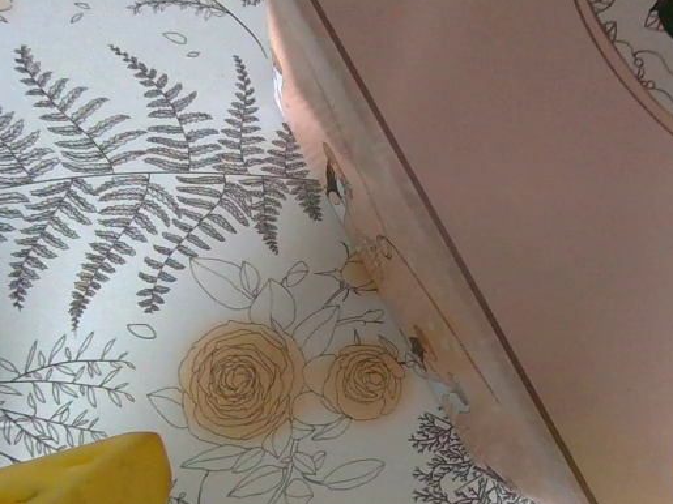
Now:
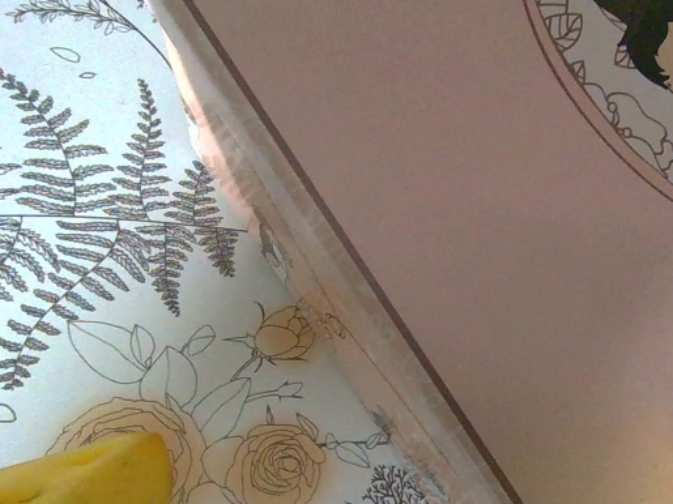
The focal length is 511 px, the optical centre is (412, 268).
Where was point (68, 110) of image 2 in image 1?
[179, 84]
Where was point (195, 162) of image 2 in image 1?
[284, 124]
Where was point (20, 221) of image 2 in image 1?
[148, 177]
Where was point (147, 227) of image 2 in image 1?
[248, 180]
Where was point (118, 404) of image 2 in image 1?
[233, 326]
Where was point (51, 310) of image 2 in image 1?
[176, 249]
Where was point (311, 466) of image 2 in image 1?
[394, 381]
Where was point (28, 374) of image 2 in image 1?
[162, 300]
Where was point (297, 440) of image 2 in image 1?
[381, 358]
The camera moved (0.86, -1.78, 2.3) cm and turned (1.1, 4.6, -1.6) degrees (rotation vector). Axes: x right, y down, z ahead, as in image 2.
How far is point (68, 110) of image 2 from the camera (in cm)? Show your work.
Match in image 1: (179, 84)
Lens distortion: small
Corrected for the turn = (179, 84) rotated by (-1.1, -4.6, 1.6) degrees = (135, 81)
Disparity in x = 135 − 68 = 67 px
Pixels from centre = 135 − 412 = -277 px
Depth = (focal length × move right − pixels from centre × move ahead) / disparity = (511 × 0.86 − (-277) × 2.3) / 67 = (439.46 − (-637.1)) / 67 = 1076.56 / 67 = 16.1 cm
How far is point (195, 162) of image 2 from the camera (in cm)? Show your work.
Match in image 1: (284, 124)
Lens distortion: small
Corrected for the turn = (284, 124) rotated by (-1.1, -4.6, 1.6) degrees = (244, 127)
Disparity in x = 244 − 195 = 49 px
Pixels from centre = 244 − 412 = -168 px
Depth = (focal length × move right − pixels from centre × move ahead) / disparity = (511 × 0.86 − (-168) × 2.3) / 49 = (439.46 − (-386.4)) / 49 = 825.86 / 49 = 16.9 cm
